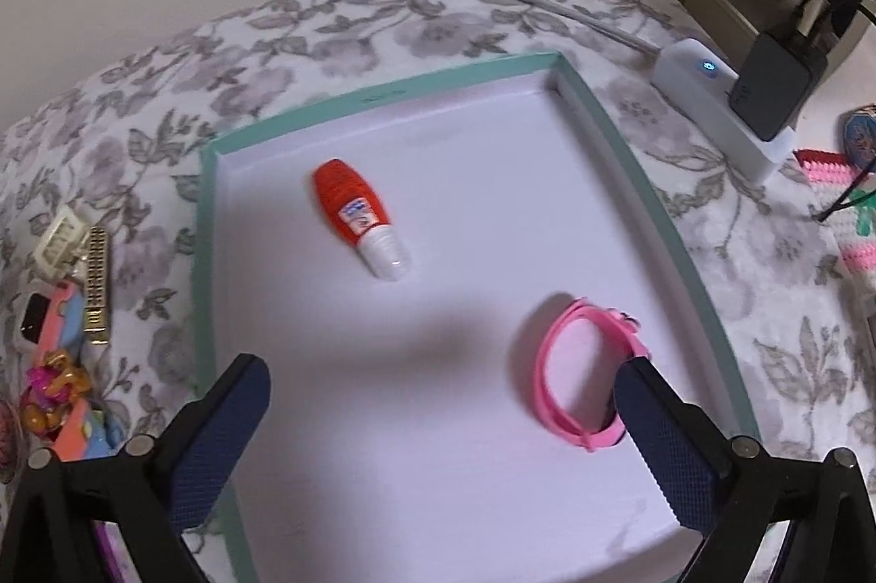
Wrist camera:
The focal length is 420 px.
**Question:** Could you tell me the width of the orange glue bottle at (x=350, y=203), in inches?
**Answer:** I'd put it at 1.0 in.

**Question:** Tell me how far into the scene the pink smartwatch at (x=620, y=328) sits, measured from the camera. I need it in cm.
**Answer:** Roughly 16.8 cm.

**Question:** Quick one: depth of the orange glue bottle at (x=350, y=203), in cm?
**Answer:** That's 20.4 cm.

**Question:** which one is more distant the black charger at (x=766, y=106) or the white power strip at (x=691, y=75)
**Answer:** That's the white power strip.

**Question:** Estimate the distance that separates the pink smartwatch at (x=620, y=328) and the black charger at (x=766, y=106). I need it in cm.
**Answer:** I'd say 16.8 cm.

